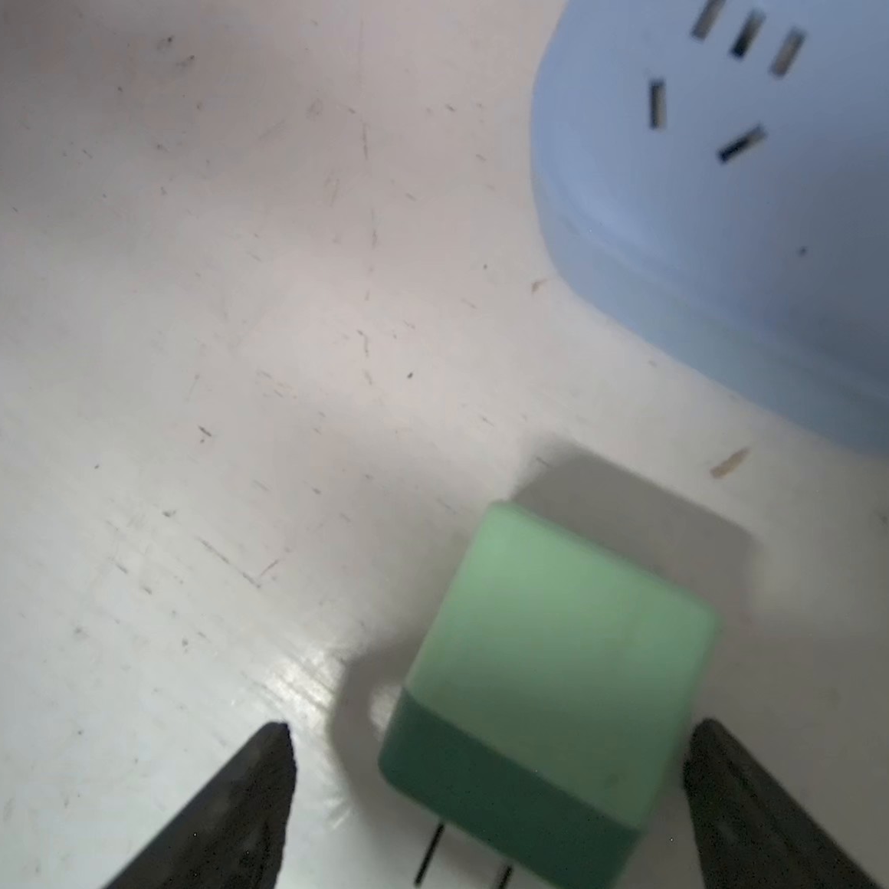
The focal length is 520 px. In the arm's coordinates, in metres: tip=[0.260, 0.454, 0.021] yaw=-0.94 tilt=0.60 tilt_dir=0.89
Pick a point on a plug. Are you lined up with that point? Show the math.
Plug: at (554, 677)
Spot straight below the gripper: (493, 727)
Error right in the picture ≈ 0.013 m
Error up in the picture ≈ 0.016 m
Picture right, in the arm's axes = (cos(yaw), sin(yaw)) = (cos(-0.94), sin(-0.94)) = (0.590, -0.808)
Picture up, in the arm's axes = (-sin(yaw), cos(yaw)) = (0.808, 0.590)
Move = error right * picture right + error up * picture up = 0.013 * (0.590, -0.808) + 0.016 * (0.808, 0.590) = (0.021, -0.001) m
Target = tip + move = (0.260, 0.454) + (0.021, -0.001) = (0.281, 0.453) m
Distance to move = sqrt(0.021^2 + (-0.001)^2) = 0.021 m
Lined up (within 0.02 m)? 0.021 >= 0.02, so no
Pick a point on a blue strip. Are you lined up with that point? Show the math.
Blue strip: at (874, 238)
Spot straight below the gripper: (493, 727)
Error right in the picture ≈ 0.059 m
Error up in the picture ≈ 0.076 m
Picture right, in the arm's axes = (cos(yaw), sin(yaw)) = (cos(-0.94), sin(-0.94)) = (0.590, -0.808)
Picture up, in the arm's axes = (-sin(yaw), cos(yaw)) = (0.808, 0.590)
Move = error right * picture right + error up * picture up = 0.059 * (0.590, -0.808) + 0.076 * (0.808, 0.590) = (0.096, -0.003) m
Target = tip + move = (0.260, 0.454) + (0.096, -0.003) = (0.356, 0.451) m
Distance to move = sqrt(0.096^2 + (-0.003)^2) = 0.096 m
Lined up (within 0.02 m)? 0.096 >= 0.02, so no
